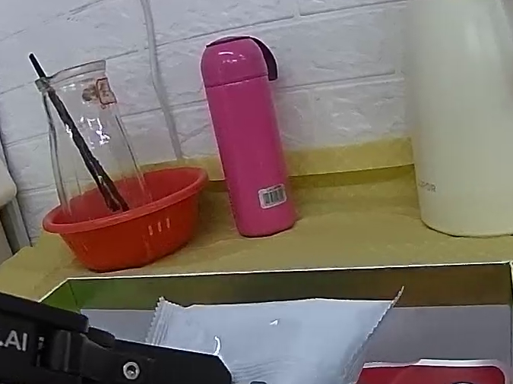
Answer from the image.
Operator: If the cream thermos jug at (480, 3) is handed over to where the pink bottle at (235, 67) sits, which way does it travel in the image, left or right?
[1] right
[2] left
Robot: [2]
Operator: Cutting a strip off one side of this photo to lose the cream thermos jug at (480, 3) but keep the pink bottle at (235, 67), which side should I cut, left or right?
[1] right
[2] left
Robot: [1]
